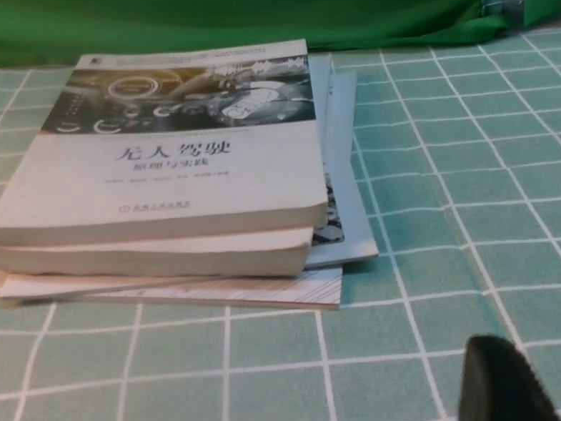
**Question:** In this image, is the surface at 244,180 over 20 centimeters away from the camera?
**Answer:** yes

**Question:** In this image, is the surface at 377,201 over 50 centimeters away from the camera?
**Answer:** no

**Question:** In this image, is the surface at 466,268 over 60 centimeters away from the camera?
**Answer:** no

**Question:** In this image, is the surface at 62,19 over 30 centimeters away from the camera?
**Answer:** yes

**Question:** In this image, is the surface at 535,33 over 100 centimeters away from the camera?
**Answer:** no

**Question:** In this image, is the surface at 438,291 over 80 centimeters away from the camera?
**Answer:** no

